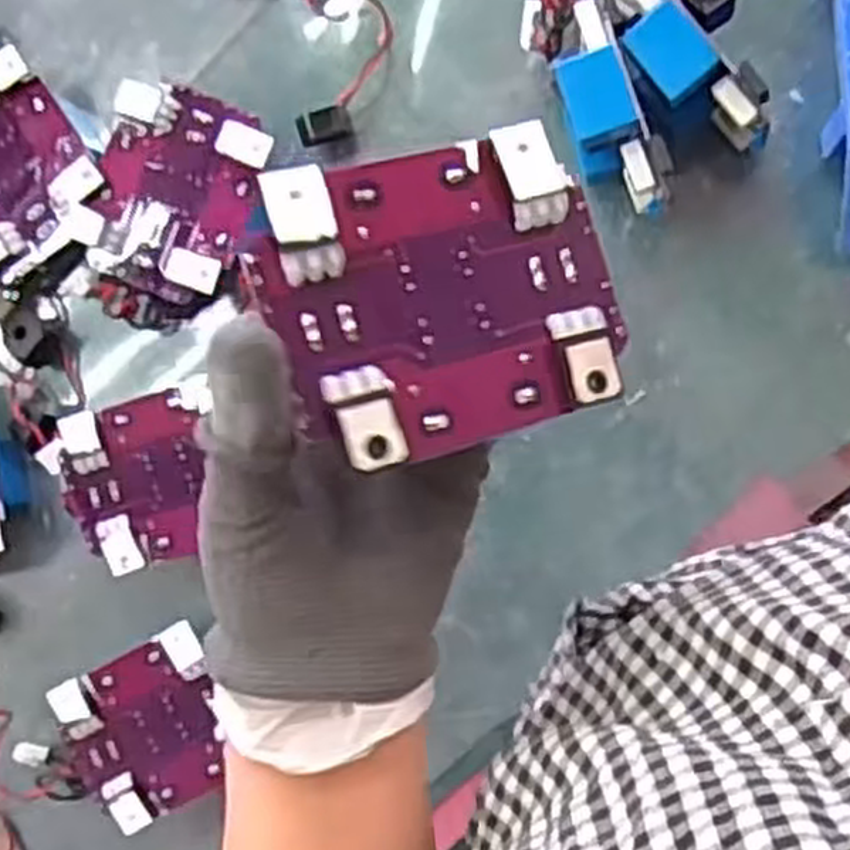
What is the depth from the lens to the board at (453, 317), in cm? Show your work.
Edge pixels: (246, 307), (589, 209)
Real size across the line of sight: about 9.8 cm
Size in pixels = sqrt((589 - 246)^2 + (307 - 209)^2) = 357 px
Focal length: about 1090 px
Distance = focal length * real size / size in pixels = 1090 * 9.8 / 357 = 29.9 cm
